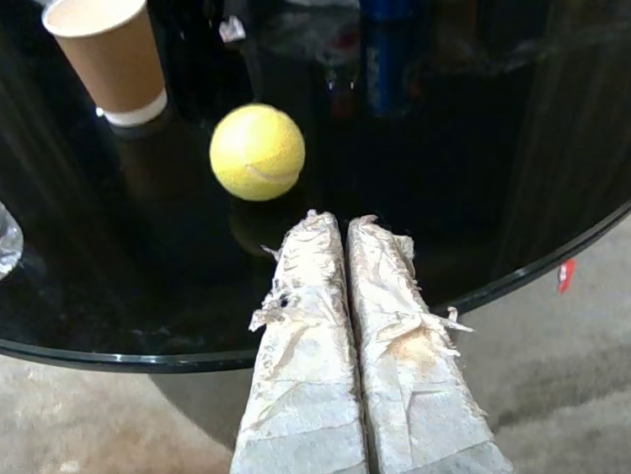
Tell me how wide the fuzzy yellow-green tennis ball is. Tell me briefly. It's about 6.4 cm across.
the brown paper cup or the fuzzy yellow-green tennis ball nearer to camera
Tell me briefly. It looks like the fuzzy yellow-green tennis ball is nearer.
